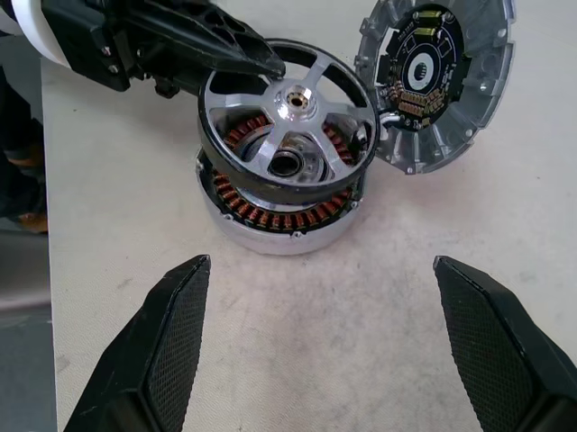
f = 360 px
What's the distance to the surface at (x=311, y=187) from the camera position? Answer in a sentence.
Its depth is about 145 millimetres.
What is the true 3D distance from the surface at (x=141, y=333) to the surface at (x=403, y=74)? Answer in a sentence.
They're about 158 millimetres apart.
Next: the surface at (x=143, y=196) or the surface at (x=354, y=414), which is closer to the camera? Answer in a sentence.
The surface at (x=354, y=414) is nearer the lens.
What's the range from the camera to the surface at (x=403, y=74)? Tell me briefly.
Looks like 169 millimetres.
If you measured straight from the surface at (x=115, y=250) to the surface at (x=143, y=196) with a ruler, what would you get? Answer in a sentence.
They're about 34 millimetres apart.
